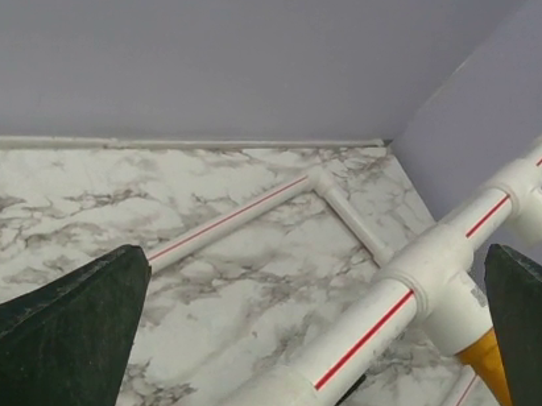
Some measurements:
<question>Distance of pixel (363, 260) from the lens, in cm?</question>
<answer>86.1</answer>
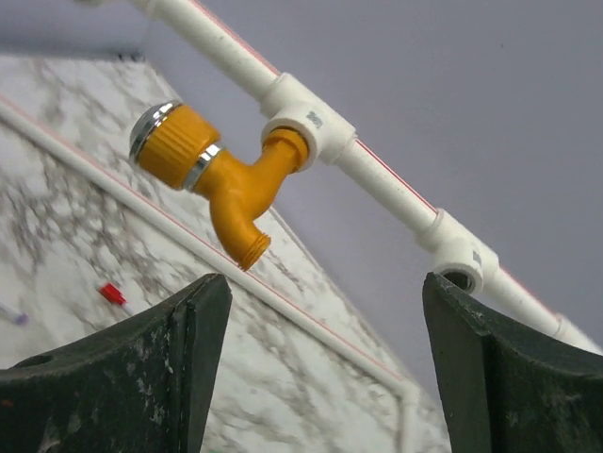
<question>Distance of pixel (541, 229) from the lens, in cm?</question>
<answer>58.6</answer>
